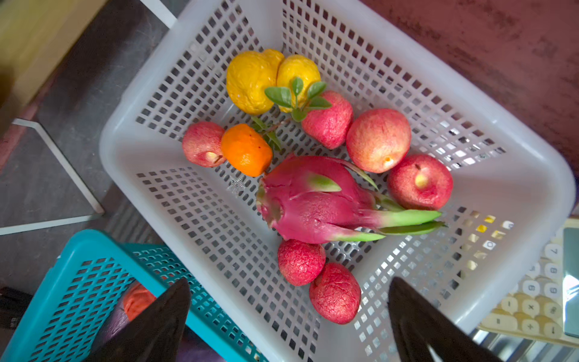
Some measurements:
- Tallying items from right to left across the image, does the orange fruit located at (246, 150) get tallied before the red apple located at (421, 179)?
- no
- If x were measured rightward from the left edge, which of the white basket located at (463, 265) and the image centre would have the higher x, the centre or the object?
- the object
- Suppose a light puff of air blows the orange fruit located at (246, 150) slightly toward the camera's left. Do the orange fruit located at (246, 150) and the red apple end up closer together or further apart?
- further apart
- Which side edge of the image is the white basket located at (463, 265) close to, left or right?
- right
